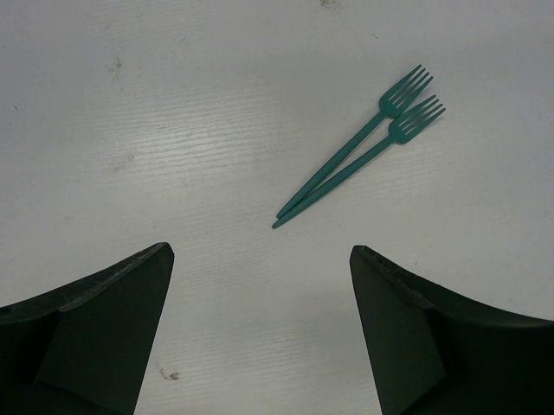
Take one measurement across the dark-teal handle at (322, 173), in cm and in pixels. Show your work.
True size ~ 12.9 cm
Endpoints: (278, 218), (382, 113)
Size in pixels = sqrt((382 - 278)**2 + (218 - 113)**2) = 148 px
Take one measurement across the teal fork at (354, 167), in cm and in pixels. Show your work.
True size ~ 16.9 cm
Endpoints: (290, 219), (438, 101)
Size in pixels = sqrt((438 - 290)**2 + (219 - 101)**2) = 189 px
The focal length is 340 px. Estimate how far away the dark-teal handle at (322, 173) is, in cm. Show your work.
Distance = focal length * true size / size in pixels = 340 * 12.9 / 148 = 29.6 cm
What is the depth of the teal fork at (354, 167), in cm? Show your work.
Distance = focal length * true size / size in pixels = 340 * 16.9 / 189 = 30.4 cm
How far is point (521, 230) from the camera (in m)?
0.300
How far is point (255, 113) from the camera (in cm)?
29.4
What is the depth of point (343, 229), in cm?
29.5
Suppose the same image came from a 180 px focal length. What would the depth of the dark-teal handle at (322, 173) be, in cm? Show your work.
Distance = focal length * true size / size in pixels = 180 * 12.9 / 148 = 15.7 cm
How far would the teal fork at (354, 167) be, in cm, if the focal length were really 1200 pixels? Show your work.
Distance = focal length * true size / size in pixels = 1200 * 16.9 / 189 = 107.3 cm
